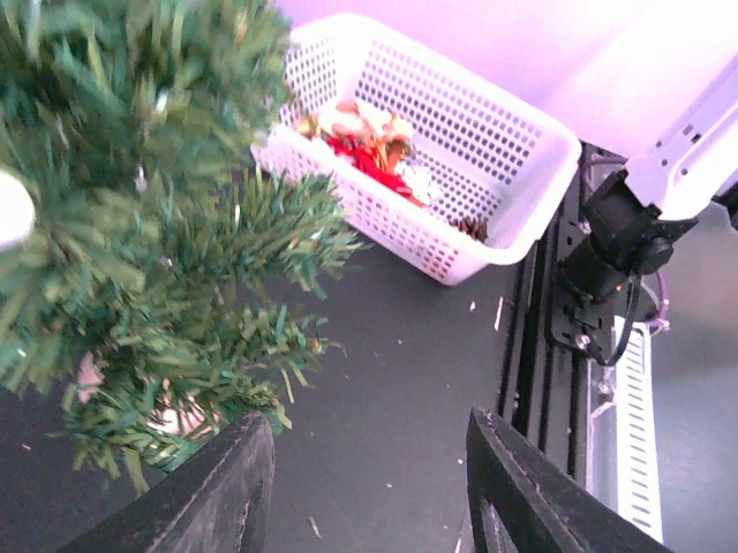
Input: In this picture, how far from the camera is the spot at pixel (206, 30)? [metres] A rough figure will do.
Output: 0.09m
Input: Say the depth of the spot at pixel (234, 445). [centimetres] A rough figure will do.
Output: 8cm
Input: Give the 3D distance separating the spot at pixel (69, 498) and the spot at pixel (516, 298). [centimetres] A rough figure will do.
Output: 43cm
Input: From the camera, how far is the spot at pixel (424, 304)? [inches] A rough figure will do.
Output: 18in
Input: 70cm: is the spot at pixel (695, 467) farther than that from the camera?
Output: no
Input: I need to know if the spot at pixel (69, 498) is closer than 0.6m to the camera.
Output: yes
